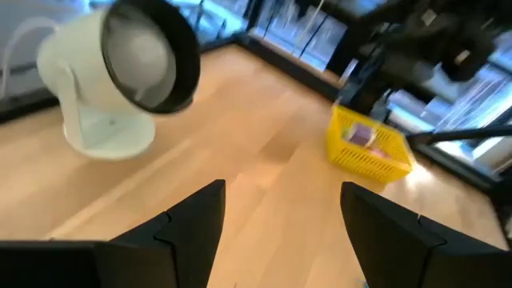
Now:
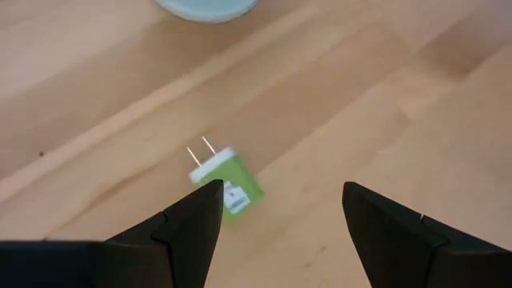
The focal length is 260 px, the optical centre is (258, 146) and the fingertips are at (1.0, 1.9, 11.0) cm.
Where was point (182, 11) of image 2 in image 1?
[101, 155]
